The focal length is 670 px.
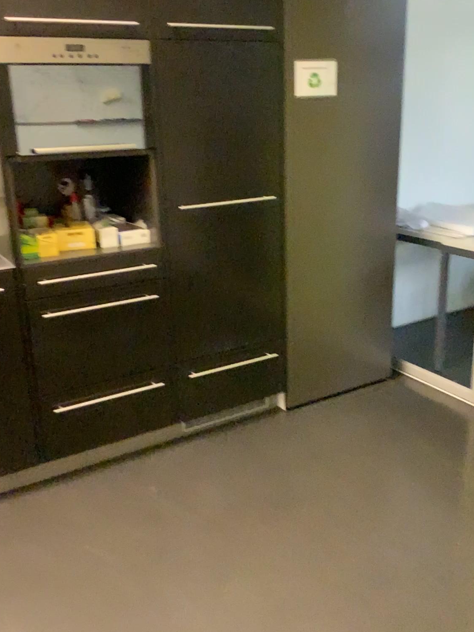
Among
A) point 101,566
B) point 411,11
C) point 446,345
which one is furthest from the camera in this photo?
point 446,345

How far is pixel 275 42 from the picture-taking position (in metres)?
2.67

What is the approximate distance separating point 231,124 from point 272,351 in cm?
104

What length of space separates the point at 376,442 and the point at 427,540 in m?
0.69

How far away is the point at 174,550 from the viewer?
7.46 feet

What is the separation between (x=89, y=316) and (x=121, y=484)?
676 mm

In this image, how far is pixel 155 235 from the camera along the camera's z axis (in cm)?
265

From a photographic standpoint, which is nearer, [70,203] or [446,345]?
[70,203]

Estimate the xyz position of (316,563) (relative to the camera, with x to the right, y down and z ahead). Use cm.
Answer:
(26, 80, 219)

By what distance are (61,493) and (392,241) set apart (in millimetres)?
2050

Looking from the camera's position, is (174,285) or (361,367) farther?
(361,367)

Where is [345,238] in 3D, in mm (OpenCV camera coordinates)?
(511, -368, 3141)

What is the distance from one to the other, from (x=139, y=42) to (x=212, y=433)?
1.65 meters

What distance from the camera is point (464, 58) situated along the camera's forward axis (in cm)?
403

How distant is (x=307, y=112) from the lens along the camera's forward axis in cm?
284

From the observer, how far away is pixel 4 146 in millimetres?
2265

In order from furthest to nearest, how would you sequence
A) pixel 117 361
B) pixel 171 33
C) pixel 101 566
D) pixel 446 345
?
pixel 446 345
pixel 117 361
pixel 171 33
pixel 101 566

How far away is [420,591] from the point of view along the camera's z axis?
2.05 metres

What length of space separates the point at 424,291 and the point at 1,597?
321 centimetres

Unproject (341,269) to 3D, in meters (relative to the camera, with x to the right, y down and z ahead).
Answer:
(0.50, -0.22, 3.19)

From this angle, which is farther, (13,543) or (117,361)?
(117,361)

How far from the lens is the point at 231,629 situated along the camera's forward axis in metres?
1.93

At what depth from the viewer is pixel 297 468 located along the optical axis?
274 centimetres
